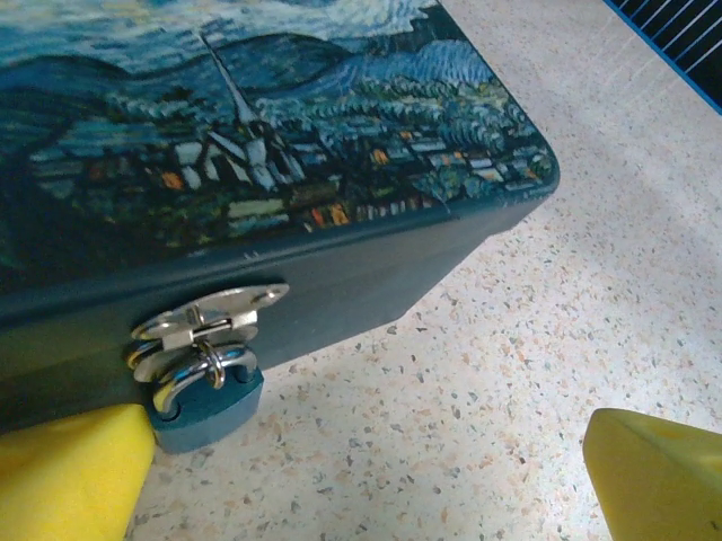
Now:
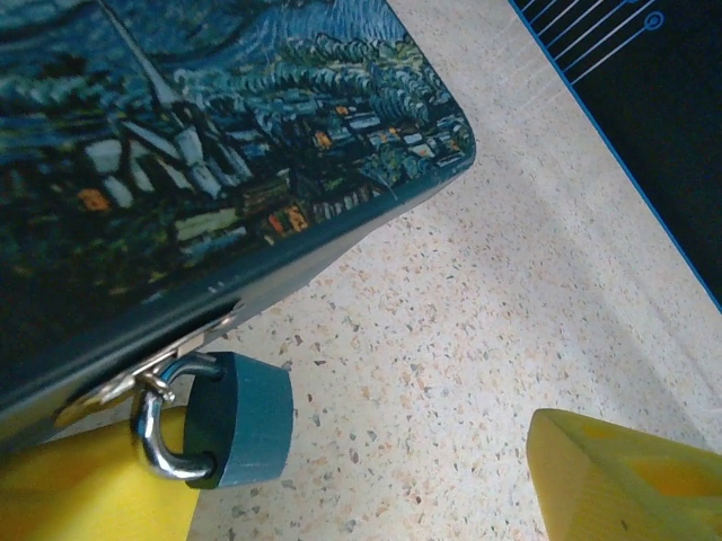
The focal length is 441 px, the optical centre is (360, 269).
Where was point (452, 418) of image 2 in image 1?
[556, 391]
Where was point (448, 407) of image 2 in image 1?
[550, 380]
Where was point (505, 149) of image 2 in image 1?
[605, 141]
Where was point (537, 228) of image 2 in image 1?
[646, 216]
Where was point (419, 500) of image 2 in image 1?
[523, 461]
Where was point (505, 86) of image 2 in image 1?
[603, 81]
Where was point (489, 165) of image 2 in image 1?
[586, 157]
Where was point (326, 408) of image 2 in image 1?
[428, 368]
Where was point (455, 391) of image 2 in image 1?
[557, 366]
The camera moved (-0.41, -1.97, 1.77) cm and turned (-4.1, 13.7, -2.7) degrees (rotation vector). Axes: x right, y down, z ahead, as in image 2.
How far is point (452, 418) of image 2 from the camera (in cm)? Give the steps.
In image 1: (556, 391)
Lens distortion: small
Corrected for the turn = (556, 391) rotated by (4.1, -13.7, 2.7) degrees = (433, 356)
Parallax in y = 356 - 418 = -62 px
Pixels from centre = 356 - 269 = 87 px
Depth = (focal length * move down - pixels from centre * move ahead) / parallax = (441 * (-1.97) - 87 * 1.77) / (-62) = (-868.77 - 153.99) / (-62) = -1022.76 / (-62) = 16.5 cm
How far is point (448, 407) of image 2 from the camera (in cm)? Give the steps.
In image 1: (550, 380)
Lens distortion: small
Corrected for the turn = (550, 380) rotated by (4.1, -13.7, 2.7) degrees = (429, 346)
Parallax in y = 346 - 407 = -61 px
Pixels from centre = 346 - 269 = 77 px
Depth = (focal length * move down - pixels from centre * move ahead) / parallax = (441 * (-1.97) - 77 * 1.77) / (-61) = (-868.77 - 136.29) / (-61) = -1005.06 / (-61) = 16.5 cm
